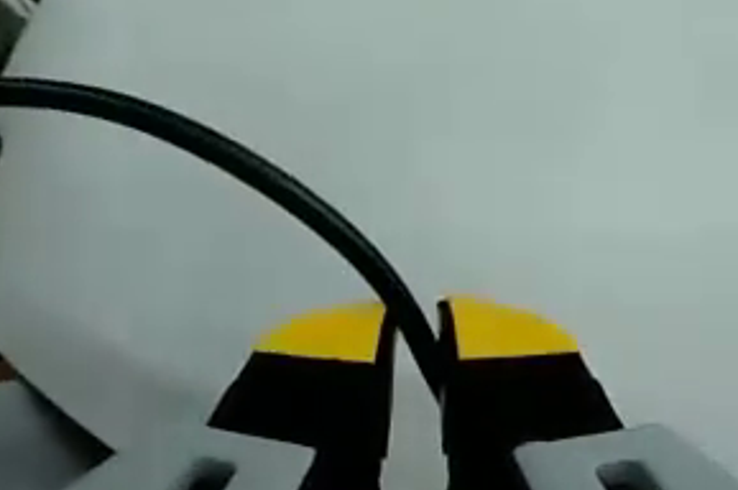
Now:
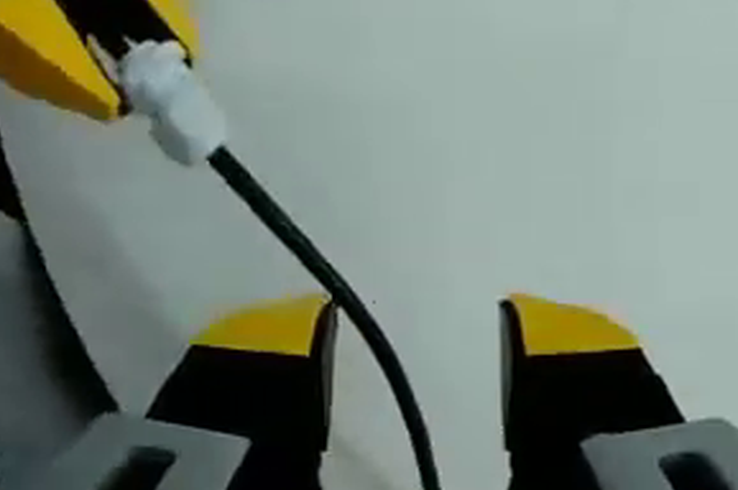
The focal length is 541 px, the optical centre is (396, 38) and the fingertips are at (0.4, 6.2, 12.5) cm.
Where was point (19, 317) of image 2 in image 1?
[56, 463]
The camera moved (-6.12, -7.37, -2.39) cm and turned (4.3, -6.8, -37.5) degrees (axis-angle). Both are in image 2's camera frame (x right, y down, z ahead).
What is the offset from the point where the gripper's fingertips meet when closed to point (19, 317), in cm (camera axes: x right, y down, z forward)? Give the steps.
Match in image 1: (56, 463)
Lens distortion: too large to triangulate
Depth by eye ≈ 22.4 cm
Right of the camera ≈ -21.8 cm
Down from the camera ≈ 16.1 cm
Offset = (right, down, depth) − fingertips = (-21.8, 16.1, 22.4) − (0.4, 6.2, 12.5) = (-22.2, 9.9, 9.9) cm
Would the fingertips close on that exact spot? no
